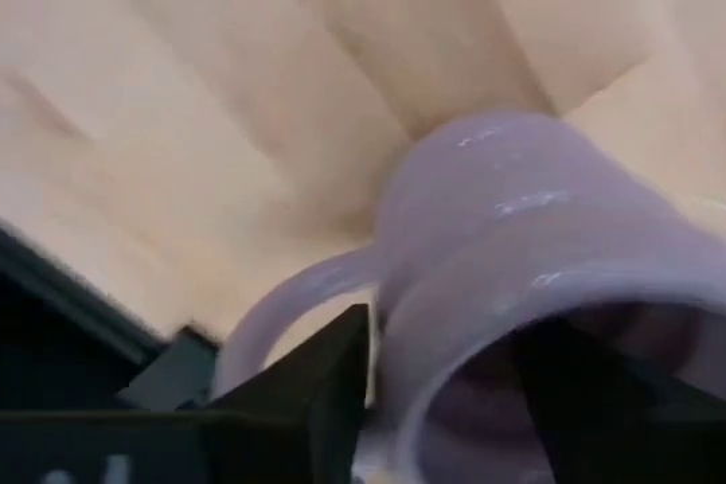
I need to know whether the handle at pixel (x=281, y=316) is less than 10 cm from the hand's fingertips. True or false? true
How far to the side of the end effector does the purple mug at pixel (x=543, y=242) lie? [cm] right: 1.3 cm
